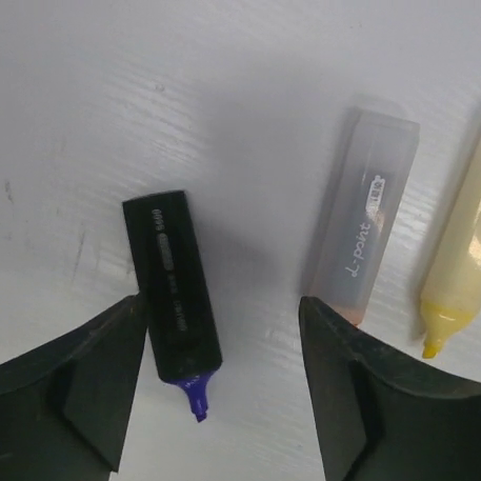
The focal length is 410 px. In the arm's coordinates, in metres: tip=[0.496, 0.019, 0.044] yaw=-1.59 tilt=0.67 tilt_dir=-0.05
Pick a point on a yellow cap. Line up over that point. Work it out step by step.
Yellow cap: at (444, 321)
Where the gripper would land: (223, 287)
Offset right in the image ≈ 0.088 m
Offset up in the image ≈ -0.012 m
Image right, in the arm's axes = (cos(yaw), sin(yaw)) = (cos(-1.59), sin(-1.59)) = (-0.019, -1.000)
Image up, in the arm's axes = (-sin(yaw), cos(yaw)) = (1.000, -0.019)
Move = offset right × image right + offset up × image up = 0.088 × (-0.019, -1.000) + (-0.012) × (1.000, -0.019) = (-0.014, -0.088) m
Target = tip + move = (0.496, 0.019) + (-0.014, -0.088) = (0.482, -0.069) m
Distance to move = √((-0.014)² + (-0.088)²) = 0.089 m
Lined up before the move (within 0.02 m)? 0.089 ≥ 0.02, so no
